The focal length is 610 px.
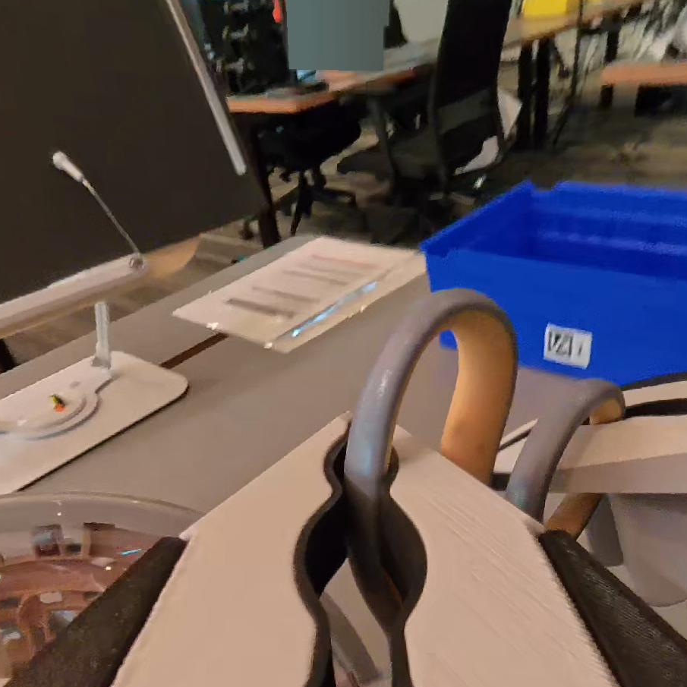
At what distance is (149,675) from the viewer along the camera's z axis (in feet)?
0.218

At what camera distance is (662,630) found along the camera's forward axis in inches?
2.80

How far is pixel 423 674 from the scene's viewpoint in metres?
0.066

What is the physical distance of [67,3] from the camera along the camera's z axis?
1.766 ft

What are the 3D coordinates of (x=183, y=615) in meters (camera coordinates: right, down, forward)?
(-0.021, 0.037, 0.076)

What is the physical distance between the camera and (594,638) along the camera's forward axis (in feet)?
0.230

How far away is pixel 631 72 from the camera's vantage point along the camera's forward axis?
166.2 cm

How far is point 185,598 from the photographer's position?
79 millimetres

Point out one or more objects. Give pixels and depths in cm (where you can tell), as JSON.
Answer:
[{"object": "laminated sheet", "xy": [294, 287], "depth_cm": 82.2}, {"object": "blue bin", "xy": [626, 271]}]

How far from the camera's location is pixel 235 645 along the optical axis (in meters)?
0.071
